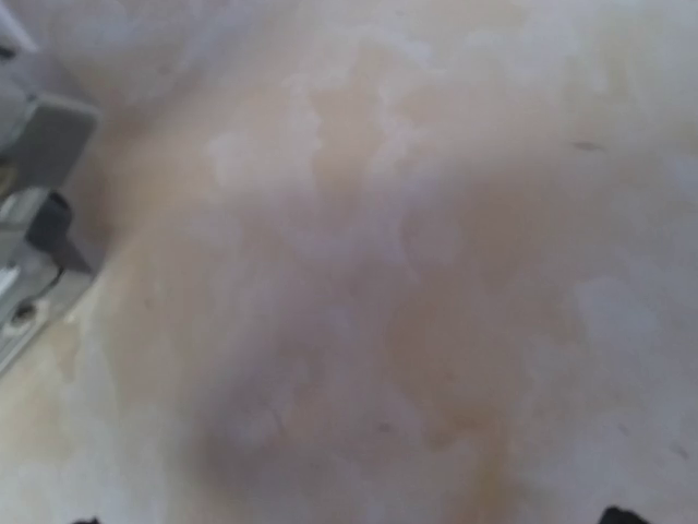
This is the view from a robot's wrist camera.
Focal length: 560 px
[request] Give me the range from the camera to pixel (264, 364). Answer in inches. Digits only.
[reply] 4.7
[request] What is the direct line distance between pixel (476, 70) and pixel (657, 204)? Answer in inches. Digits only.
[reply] 2.1
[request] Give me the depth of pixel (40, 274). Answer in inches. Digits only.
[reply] 4.2
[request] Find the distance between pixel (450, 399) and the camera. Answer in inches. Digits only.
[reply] 4.6
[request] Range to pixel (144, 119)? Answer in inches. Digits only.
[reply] 5.1
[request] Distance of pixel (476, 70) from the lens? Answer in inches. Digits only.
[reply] 4.9
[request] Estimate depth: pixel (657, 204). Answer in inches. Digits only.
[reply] 4.7
